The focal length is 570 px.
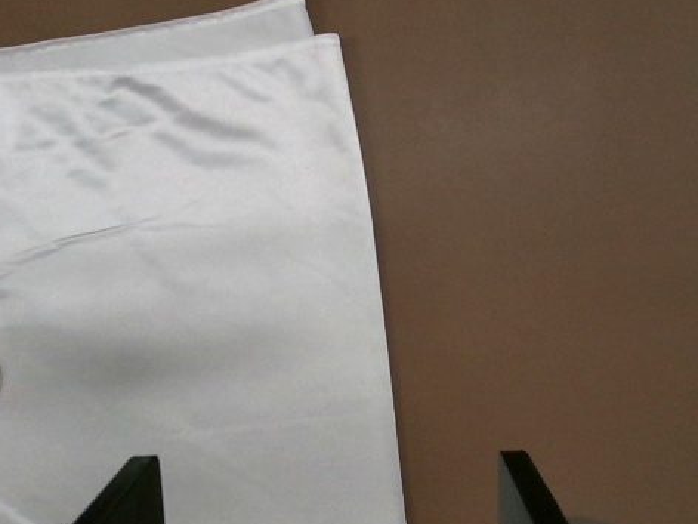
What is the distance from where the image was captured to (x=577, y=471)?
541 millimetres

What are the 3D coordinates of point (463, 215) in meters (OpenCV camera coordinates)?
(0.103, -0.042, 0.511)

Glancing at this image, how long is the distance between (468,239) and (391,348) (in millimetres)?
123

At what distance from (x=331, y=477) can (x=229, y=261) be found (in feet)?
0.744

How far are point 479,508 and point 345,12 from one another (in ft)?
1.560

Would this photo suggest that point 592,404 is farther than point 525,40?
Yes

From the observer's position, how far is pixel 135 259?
525mm

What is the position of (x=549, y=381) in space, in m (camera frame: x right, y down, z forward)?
(0.188, 0.111, 0.530)

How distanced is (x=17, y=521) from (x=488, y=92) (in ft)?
1.976

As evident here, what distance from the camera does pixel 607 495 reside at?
544 millimetres

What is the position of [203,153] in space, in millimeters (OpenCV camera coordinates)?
(-129, -96, 509)

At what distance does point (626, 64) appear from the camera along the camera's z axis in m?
0.488

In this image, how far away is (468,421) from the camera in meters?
0.538

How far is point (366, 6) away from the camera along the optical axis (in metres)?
0.489

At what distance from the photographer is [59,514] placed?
1.848 ft

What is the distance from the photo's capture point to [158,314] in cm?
53.2

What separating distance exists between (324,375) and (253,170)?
7.76 inches

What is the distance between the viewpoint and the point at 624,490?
0.542 m

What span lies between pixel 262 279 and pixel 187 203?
3.74 inches

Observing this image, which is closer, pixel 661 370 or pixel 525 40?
pixel 525 40
